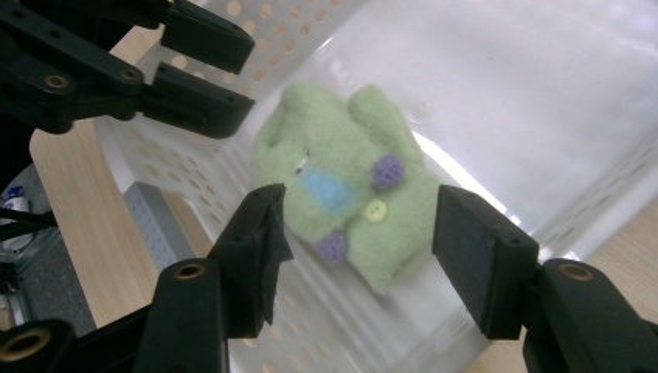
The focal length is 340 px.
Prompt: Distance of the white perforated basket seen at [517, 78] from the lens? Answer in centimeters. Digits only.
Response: 19.6

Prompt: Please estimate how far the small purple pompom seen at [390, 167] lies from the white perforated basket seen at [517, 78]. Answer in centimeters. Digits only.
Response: 10.5

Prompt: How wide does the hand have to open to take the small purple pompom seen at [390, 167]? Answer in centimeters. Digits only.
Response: 1.4

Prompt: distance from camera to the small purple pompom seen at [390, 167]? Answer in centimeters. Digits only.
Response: 15.8

